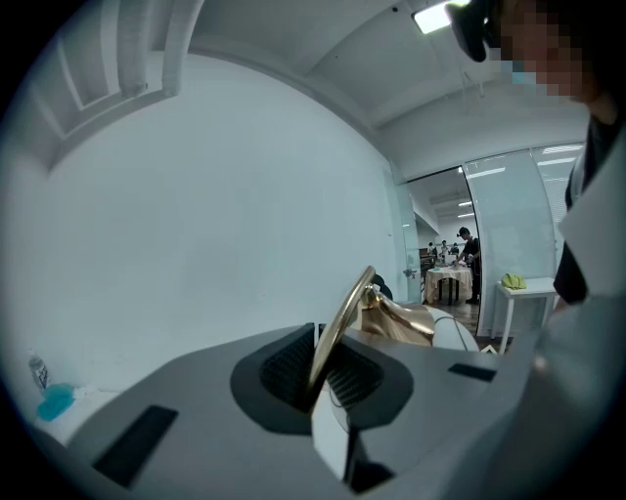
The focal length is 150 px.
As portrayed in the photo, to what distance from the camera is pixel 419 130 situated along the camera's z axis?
1.62 m

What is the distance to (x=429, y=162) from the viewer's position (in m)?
1.64

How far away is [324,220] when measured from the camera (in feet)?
2.71

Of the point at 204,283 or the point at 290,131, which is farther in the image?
the point at 290,131

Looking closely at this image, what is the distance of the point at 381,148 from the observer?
2046 mm

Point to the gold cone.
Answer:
(400, 319)

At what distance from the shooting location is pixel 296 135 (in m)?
0.75

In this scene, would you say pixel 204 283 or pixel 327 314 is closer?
pixel 204 283

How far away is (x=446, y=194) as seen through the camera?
4.27m

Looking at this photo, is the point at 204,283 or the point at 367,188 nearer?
the point at 204,283

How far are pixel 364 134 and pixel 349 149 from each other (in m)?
1.12

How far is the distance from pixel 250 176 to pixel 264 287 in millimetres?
482

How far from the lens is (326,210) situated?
0.84 metres

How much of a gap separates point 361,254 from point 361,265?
0.255ft

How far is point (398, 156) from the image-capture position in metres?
1.95

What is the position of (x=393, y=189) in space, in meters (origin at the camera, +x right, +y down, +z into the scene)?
(0.962, -0.725, 1.587)

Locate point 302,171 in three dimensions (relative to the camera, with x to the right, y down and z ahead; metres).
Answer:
(-0.062, -0.433, 0.755)

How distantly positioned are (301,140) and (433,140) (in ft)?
7.25
